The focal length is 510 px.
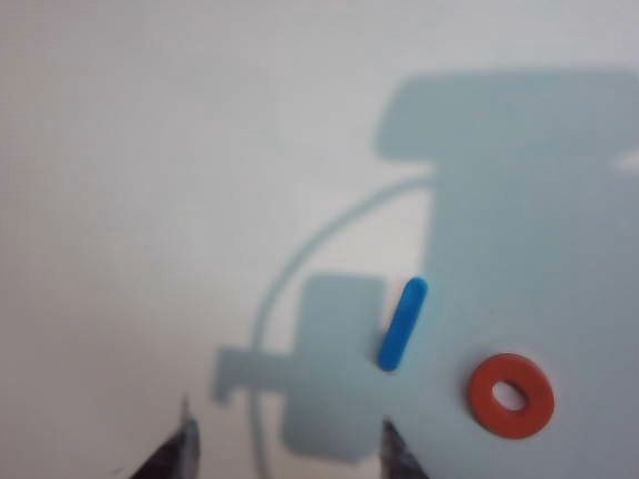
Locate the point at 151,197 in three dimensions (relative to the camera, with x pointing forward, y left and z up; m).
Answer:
(0.197, 0.065, 0.016)

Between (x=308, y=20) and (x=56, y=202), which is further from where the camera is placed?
(x=56, y=202)

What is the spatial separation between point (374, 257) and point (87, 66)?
140mm

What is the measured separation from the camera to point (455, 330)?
16.2cm

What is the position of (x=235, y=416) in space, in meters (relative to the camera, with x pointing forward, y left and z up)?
(0.185, 0.030, -0.064)

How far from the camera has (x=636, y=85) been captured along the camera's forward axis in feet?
0.482

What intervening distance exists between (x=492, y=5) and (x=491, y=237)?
0.074 meters

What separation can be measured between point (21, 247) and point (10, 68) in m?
0.077

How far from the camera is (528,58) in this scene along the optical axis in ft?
0.512

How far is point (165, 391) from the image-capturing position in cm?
19.4

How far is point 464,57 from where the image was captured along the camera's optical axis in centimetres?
16.2

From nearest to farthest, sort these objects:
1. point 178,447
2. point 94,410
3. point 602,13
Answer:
point 178,447 → point 602,13 → point 94,410

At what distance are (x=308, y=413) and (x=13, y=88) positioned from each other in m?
0.181

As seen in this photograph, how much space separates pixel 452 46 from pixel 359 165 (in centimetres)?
4.8

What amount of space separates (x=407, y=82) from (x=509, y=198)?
5.1cm

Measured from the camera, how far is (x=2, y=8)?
222mm

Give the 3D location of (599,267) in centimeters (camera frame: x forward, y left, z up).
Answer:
(14.9, -8.3, -0.8)

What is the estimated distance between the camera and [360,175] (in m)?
0.172

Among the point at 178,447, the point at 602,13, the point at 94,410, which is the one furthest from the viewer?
the point at 94,410

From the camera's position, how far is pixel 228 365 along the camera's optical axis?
18.6cm

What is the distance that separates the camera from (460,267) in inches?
6.37

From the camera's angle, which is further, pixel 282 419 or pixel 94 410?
pixel 94 410

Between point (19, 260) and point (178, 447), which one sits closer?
point (178, 447)
